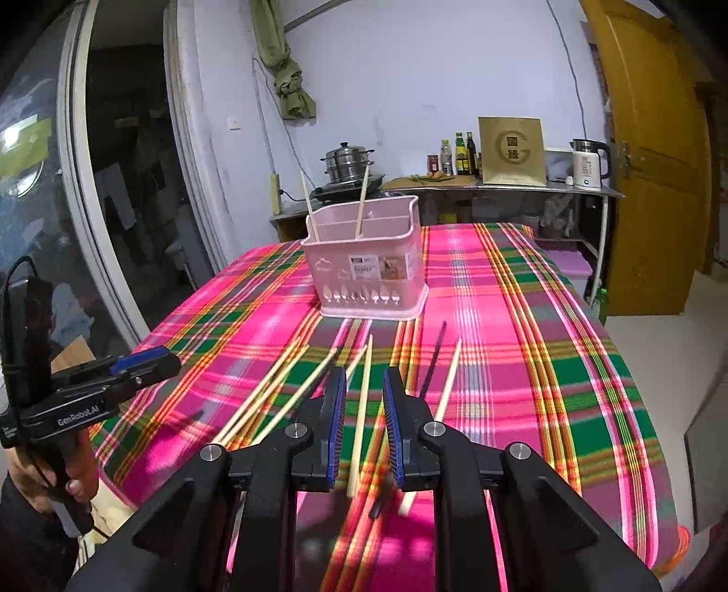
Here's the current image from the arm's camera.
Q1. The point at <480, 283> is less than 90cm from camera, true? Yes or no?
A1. yes

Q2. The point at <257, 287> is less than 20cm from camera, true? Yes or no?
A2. no

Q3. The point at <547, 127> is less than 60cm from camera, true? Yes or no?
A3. no

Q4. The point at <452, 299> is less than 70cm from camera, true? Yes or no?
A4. yes

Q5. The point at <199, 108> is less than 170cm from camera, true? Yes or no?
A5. yes

